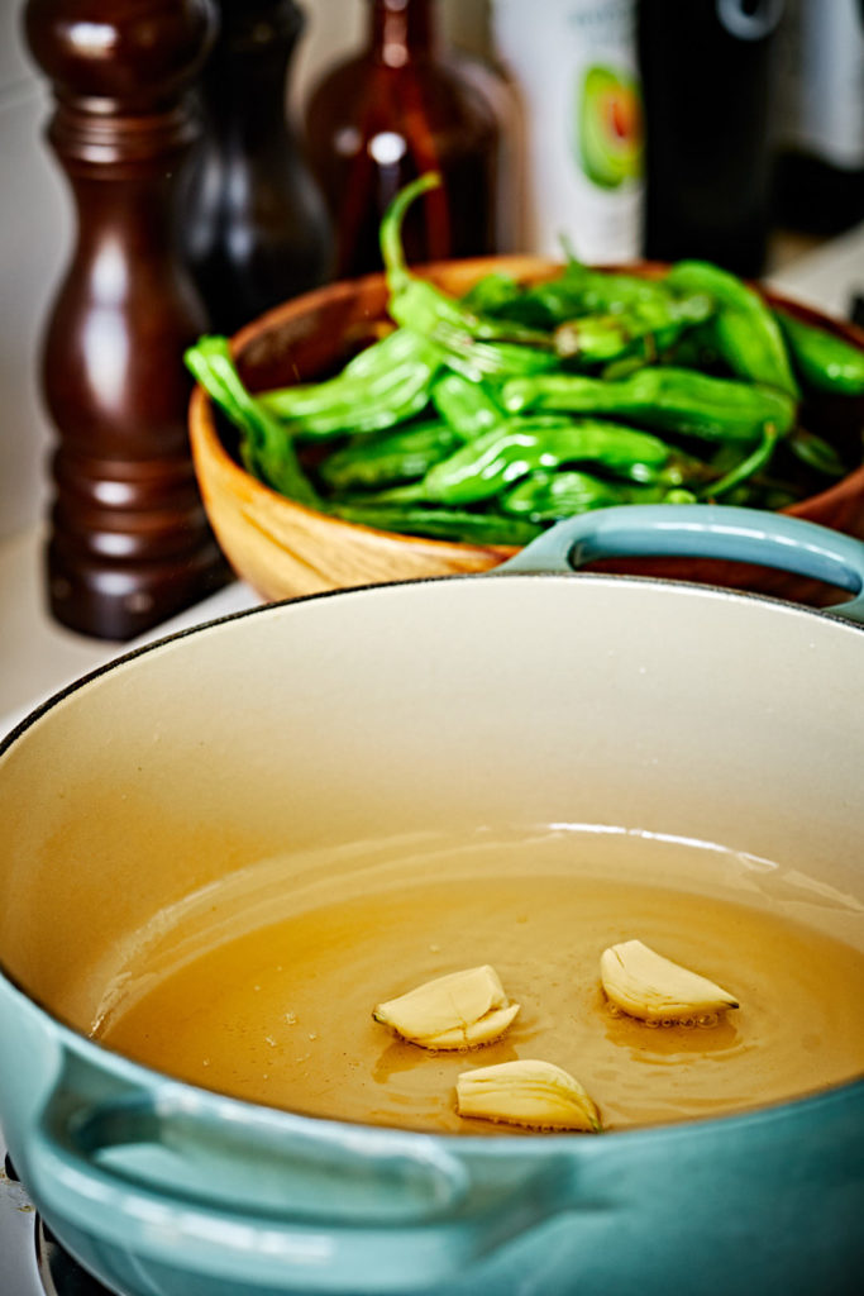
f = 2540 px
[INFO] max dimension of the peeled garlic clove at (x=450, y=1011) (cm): 3.0
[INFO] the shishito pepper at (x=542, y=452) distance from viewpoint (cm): 65.6
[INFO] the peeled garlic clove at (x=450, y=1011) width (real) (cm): 1.5
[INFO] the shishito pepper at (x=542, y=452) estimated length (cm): 7.9
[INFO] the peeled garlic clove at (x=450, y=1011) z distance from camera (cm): 53.6
